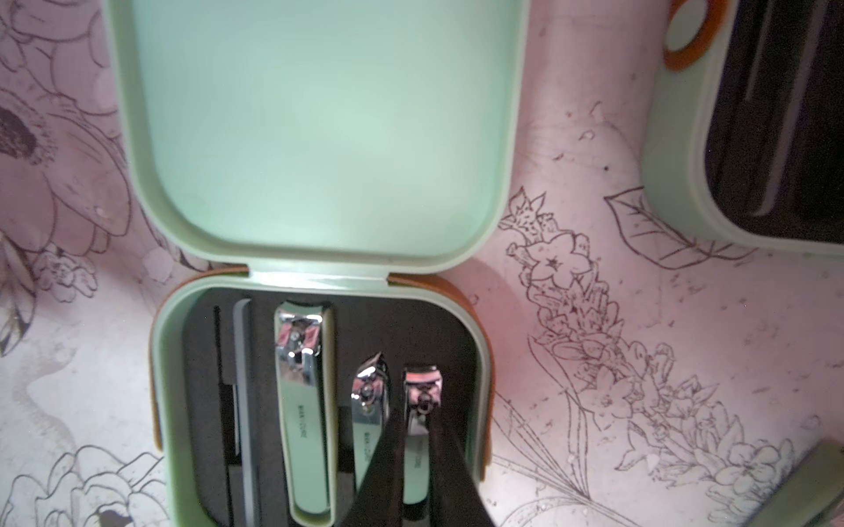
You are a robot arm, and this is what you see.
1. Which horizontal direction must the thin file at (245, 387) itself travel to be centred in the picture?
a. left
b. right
b. right
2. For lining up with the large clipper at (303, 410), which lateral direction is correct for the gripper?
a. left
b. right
a. left
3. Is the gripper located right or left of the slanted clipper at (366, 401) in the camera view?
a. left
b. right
b. right
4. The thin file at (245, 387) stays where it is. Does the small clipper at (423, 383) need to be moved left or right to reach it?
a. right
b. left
b. left
